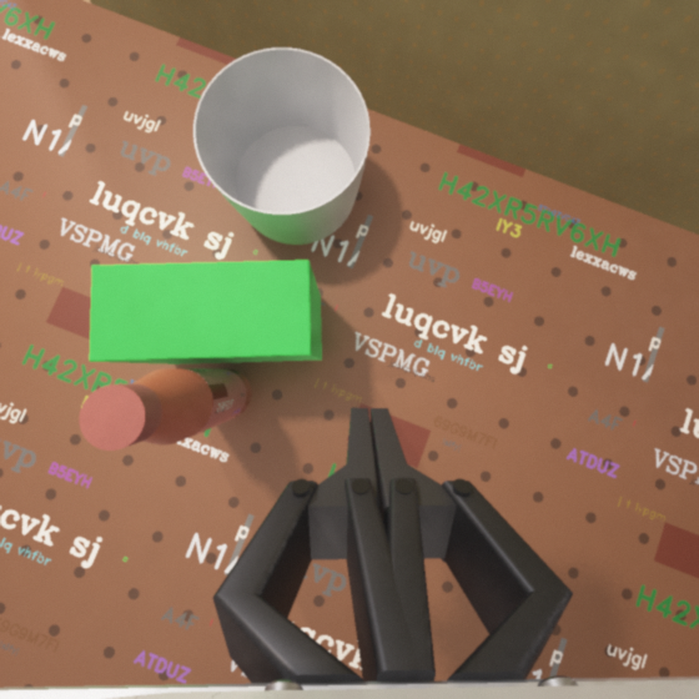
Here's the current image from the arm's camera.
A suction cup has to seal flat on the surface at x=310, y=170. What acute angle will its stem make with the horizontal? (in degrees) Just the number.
90

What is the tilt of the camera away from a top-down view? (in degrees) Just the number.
4

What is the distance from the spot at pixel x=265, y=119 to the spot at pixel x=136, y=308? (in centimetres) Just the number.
21

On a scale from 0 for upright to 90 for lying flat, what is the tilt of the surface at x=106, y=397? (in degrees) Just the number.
90

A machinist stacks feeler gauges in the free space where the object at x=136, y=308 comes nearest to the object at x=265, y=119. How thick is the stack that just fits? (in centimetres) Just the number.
4

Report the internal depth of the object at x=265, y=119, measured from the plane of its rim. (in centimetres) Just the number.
6

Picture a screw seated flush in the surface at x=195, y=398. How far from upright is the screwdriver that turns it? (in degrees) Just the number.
71

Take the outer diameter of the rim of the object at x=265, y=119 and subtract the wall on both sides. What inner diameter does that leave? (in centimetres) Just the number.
13

